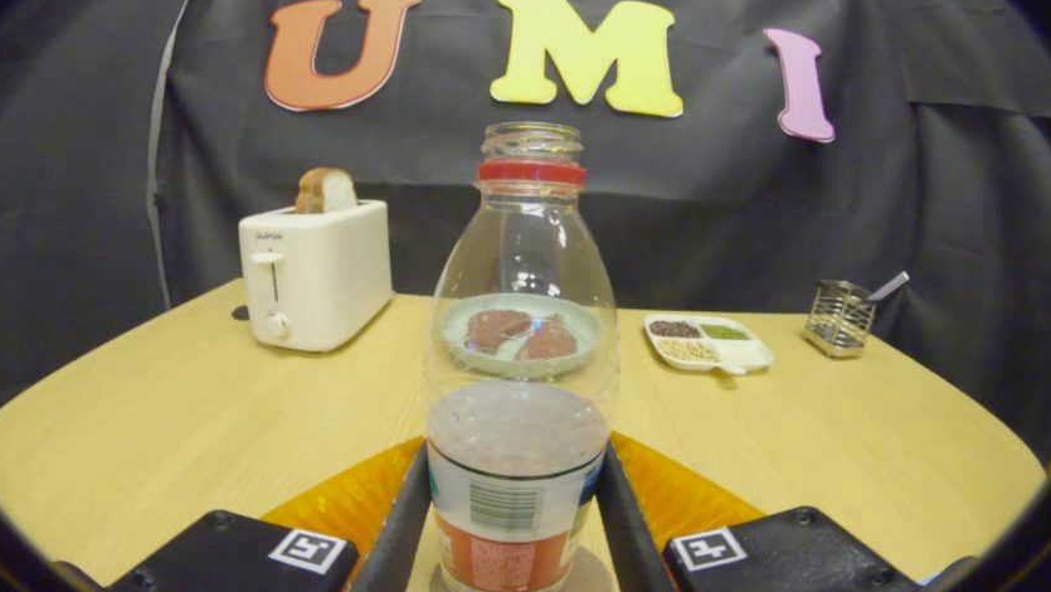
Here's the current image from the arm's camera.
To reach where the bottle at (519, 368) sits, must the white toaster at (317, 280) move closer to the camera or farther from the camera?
Closer
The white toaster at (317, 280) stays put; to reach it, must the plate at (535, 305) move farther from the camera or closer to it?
Farther
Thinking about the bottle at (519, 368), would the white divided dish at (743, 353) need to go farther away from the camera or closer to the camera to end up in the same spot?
Closer
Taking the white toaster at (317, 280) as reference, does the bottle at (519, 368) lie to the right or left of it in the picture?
Right
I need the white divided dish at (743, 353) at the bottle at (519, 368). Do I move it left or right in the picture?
Left
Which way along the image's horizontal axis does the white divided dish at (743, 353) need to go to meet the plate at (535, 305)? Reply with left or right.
Left
